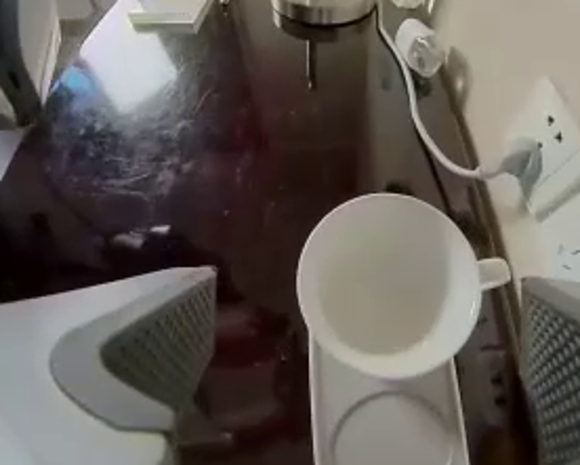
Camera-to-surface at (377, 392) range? 21.1 cm
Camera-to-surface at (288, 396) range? 25.4 cm
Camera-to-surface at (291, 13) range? 40.3 cm
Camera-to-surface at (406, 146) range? 32.0 cm
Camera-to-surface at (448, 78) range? 35.3 cm
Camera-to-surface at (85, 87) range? 38.5 cm
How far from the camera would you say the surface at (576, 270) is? 17.2 cm
